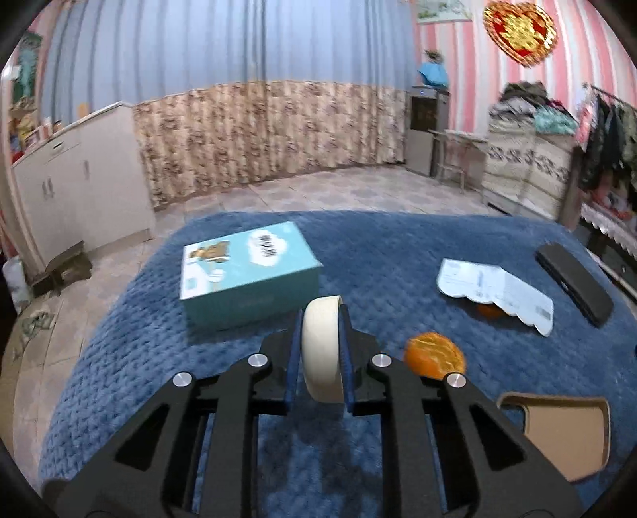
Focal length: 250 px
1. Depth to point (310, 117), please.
Approximately 212.7 cm.
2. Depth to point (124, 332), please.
Approximately 16.7 cm.
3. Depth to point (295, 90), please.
Approximately 190.4 cm.
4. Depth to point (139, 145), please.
Approximately 147.9 cm.
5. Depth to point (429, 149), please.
Approximately 231.6 cm.
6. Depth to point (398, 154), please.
Approximately 271.8 cm.
